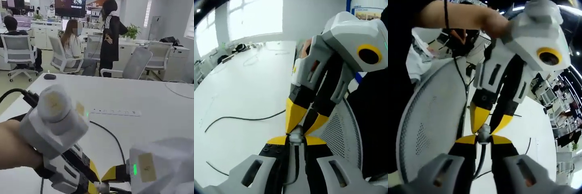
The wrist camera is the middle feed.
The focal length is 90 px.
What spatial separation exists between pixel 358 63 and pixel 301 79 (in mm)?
70

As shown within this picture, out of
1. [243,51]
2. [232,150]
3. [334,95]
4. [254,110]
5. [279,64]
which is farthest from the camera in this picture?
[243,51]

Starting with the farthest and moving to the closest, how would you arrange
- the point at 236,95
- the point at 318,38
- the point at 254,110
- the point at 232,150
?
the point at 236,95, the point at 254,110, the point at 232,150, the point at 318,38

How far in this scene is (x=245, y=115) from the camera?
381 mm

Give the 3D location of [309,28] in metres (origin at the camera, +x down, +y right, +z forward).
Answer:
(-1.646, 0.419, 1.512)

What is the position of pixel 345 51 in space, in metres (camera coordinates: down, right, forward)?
(-0.047, 0.055, 0.065)

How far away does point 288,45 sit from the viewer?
1.254m

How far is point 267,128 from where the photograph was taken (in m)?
0.343

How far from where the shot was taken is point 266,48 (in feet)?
3.764

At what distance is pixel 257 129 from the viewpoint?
33.6cm

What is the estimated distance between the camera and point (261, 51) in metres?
1.053

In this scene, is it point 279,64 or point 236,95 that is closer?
point 236,95

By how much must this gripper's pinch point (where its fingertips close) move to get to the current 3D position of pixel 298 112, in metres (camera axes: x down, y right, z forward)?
(-0.042, -0.001, -0.019)

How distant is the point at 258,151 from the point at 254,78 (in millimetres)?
495

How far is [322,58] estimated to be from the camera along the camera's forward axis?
0.083 metres

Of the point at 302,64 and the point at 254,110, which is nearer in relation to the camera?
the point at 302,64

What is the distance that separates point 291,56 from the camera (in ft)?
2.845

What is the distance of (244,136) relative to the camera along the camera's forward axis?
1.014 ft

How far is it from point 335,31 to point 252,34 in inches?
103.02

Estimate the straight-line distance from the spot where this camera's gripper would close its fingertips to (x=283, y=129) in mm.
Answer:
244

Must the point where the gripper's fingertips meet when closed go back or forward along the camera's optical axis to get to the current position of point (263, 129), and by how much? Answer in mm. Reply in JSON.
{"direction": "forward", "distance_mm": 222}

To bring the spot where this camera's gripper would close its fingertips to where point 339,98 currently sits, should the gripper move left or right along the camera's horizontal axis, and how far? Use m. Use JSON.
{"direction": "right", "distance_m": 0.057}

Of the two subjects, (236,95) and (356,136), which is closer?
(356,136)

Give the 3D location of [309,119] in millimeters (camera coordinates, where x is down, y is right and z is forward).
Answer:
(31, 26, 116)

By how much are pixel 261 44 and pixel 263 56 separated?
0.637 metres

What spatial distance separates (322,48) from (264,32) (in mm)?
2448

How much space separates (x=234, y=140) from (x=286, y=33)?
2.251 metres
